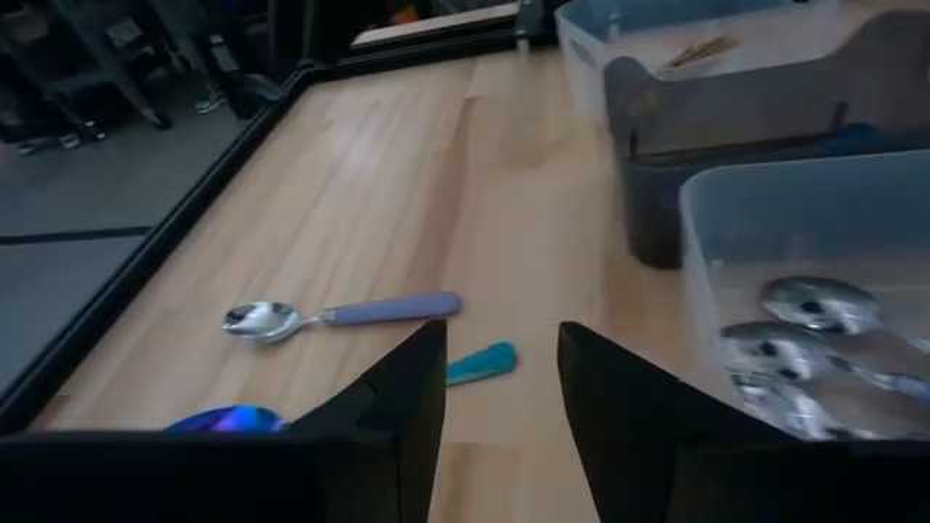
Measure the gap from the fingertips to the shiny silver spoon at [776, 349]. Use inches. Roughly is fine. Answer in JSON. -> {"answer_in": 8}
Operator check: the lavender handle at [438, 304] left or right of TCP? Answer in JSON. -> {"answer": "left"}
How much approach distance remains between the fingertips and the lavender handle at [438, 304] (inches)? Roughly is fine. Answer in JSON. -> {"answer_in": 7}
